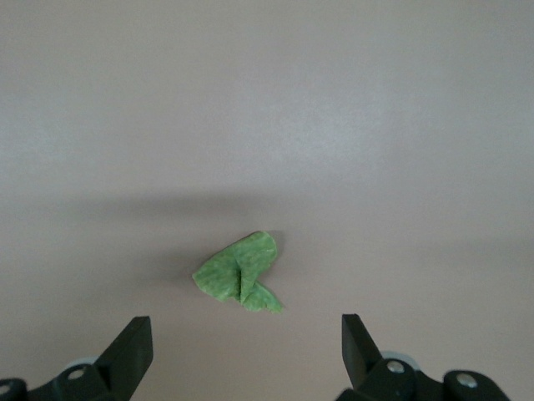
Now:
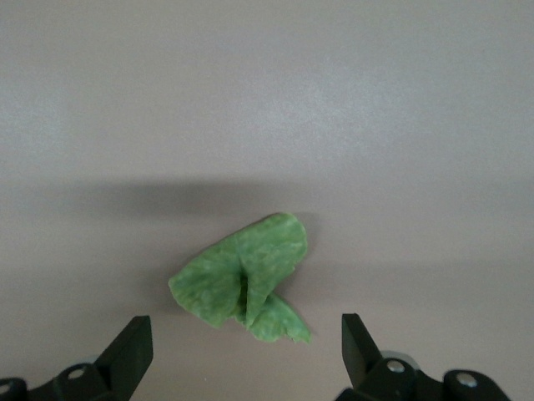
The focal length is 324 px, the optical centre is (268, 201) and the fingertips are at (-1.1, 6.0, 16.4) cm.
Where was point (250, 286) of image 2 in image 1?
[243, 277]
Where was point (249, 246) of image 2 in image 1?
[241, 251]
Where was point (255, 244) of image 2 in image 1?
[245, 250]
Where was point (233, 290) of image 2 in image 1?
[232, 279]
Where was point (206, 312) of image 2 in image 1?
[216, 293]
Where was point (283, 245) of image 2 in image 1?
[261, 251]
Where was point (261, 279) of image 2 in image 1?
[249, 272]
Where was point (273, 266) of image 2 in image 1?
[256, 263]
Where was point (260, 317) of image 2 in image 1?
[249, 296]
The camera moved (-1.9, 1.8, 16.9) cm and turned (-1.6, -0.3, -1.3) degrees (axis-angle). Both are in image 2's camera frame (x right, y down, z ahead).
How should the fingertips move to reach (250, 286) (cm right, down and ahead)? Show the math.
Match in image 1: (243, 277)
Lens distortion: small, but there's too little parallax to triangulate reliably
Depth by eye: about 26.1 cm
Right of the camera = (x - centre x) * depth / focal length = (250 - 268) * 26.1 / 324 = -1.4 cm
Down from the camera = (y - centre y) * depth / focal length = (286 - 201) * 26.1 / 324 = 6.8 cm
From the fingertips = (right, down, depth) - fingertips = (-1.4, 6.8, 26.1) - (-1.1, 6.0, 16.4) = (-0.3, 0.8, 9.7) cm
Is that point where the fingertips would close? no
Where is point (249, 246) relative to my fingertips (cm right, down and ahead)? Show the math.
Match in image 1: (241, 251)
Lens distortion: small
Corrected for the turn = (241, 251) rotated by (1.6, 0.3, 1.3) degrees = (242, 241)
Shift in x = 242 - 249 = -7 px, too small to triangulate
Depth by eye: about 25.8 cm
Right of the camera = (x - centre x) * depth / focal length = (249 - 268) * 25.8 / 324 = -1.5 cm
Down from the camera = (y - centre y) * depth / focal length = (246 - 201) * 25.8 / 324 = 3.6 cm
From the fingertips = (right, down, depth) - fingertips = (-1.5, 3.6, 25.8) - (-1.1, 6.0, 16.4) = (-0.4, -2.4, 9.4) cm
Is that point where the fingertips would close? no
